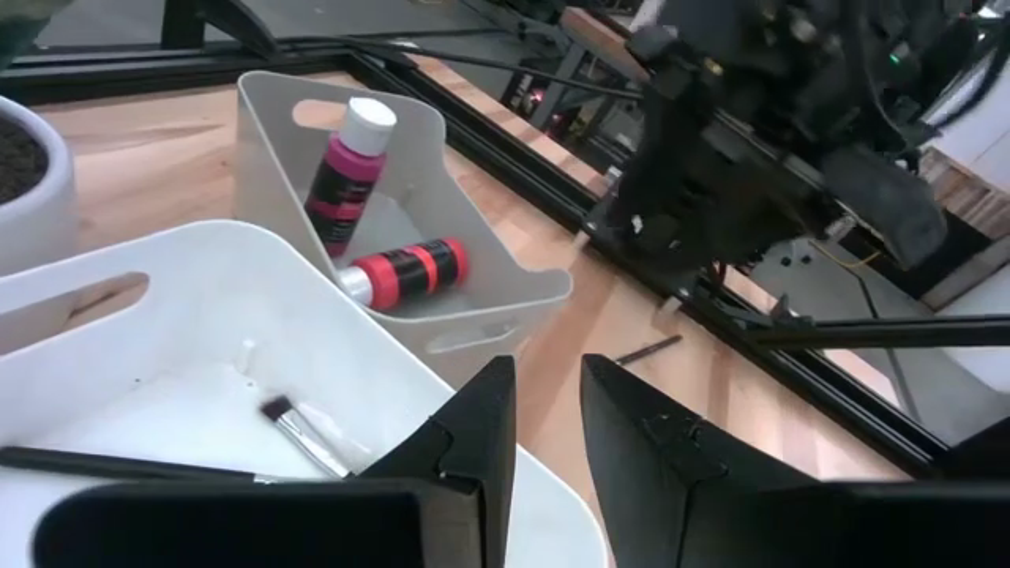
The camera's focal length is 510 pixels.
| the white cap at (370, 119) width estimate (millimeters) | 26 |
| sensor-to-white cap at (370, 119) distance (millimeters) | 272 |
